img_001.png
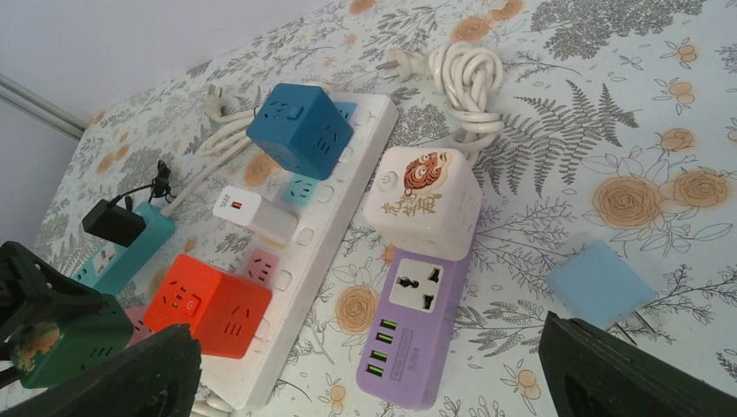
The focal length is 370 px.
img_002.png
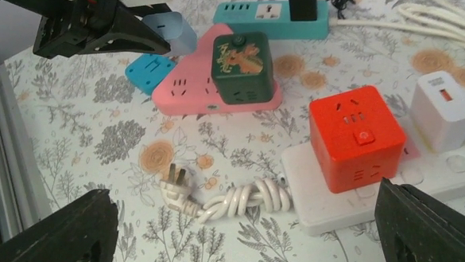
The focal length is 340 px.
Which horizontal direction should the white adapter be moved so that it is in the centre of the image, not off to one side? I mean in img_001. right
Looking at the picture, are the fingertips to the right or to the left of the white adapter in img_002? left
